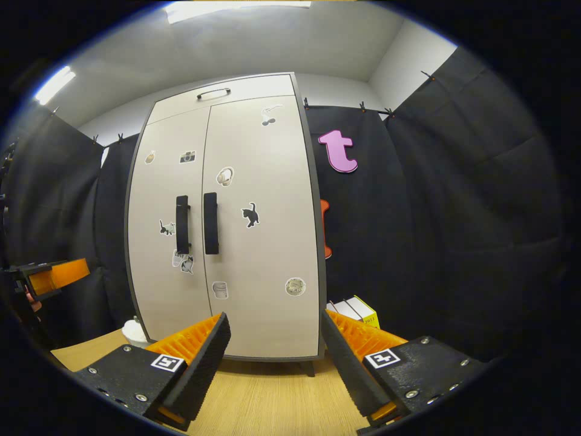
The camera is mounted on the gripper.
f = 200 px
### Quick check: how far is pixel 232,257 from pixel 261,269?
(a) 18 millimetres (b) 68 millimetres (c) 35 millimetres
b

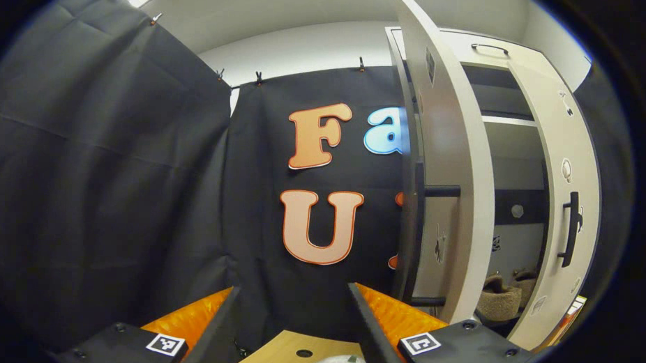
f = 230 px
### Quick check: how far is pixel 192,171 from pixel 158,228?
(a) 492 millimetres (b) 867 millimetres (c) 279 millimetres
c

